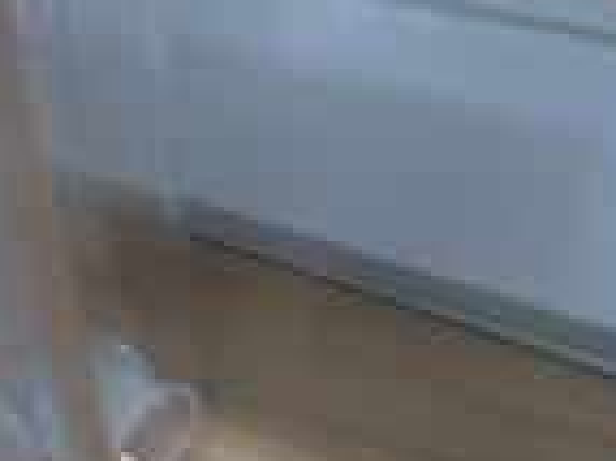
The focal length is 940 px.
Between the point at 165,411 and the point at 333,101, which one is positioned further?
the point at 333,101

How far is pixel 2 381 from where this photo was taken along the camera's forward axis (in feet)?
0.562

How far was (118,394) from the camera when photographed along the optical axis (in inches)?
8.03

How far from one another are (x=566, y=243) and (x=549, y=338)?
0.97 inches

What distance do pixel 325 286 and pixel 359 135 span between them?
4.7 cm

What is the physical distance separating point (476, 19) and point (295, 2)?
0.196ft

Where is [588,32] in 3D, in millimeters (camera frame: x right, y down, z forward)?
(85, -61, 302)

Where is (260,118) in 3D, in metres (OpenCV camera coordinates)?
(-0.014, -0.032, 0.274)

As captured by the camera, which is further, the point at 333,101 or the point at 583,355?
the point at 333,101

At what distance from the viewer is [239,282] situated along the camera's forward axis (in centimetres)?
24.8

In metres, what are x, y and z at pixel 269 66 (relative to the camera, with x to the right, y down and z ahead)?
(-0.013, -0.050, 0.294)

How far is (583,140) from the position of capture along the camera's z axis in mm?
264

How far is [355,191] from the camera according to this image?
0.822 ft

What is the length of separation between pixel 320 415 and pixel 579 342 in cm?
6.2

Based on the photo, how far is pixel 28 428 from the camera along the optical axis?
0.183m

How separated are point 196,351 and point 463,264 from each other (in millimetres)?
68

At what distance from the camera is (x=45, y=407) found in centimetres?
18.2

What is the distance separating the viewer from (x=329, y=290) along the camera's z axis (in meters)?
0.246

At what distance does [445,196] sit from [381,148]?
0.082 ft

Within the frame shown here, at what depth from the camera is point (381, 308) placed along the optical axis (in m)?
0.241
